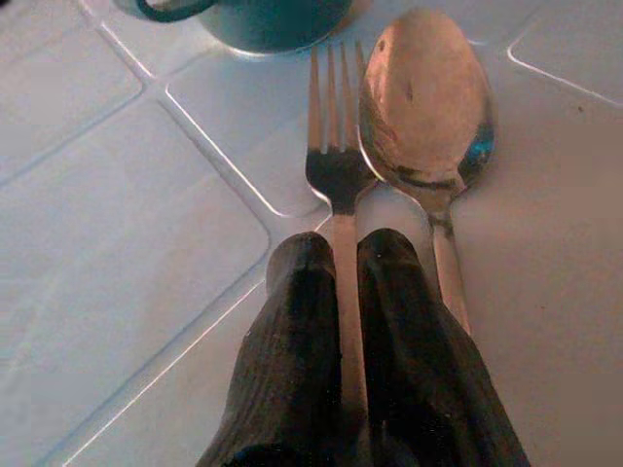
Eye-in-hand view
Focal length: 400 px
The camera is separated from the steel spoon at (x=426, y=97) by 11.4 centimetres.
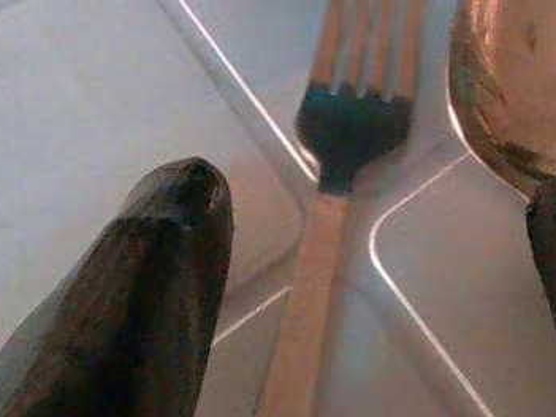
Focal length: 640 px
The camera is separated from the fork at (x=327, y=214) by 11.8 centimetres.
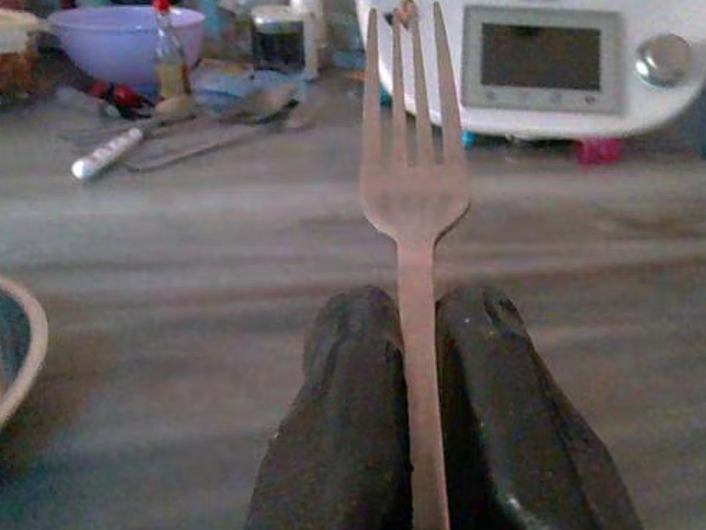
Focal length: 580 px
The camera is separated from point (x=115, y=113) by 48.6 centimetres.
